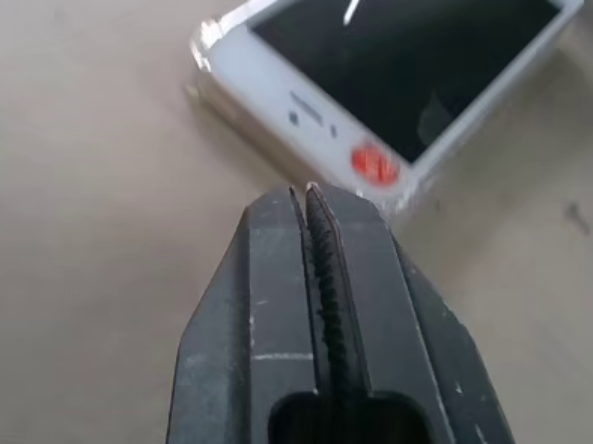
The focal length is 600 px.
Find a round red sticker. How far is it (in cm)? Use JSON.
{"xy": [383, 172], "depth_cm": 13.4}
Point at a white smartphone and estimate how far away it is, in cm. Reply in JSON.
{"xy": [298, 79], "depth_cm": 14.3}
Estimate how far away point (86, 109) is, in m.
0.130
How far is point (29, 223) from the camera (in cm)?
11.0
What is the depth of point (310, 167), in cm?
13.2
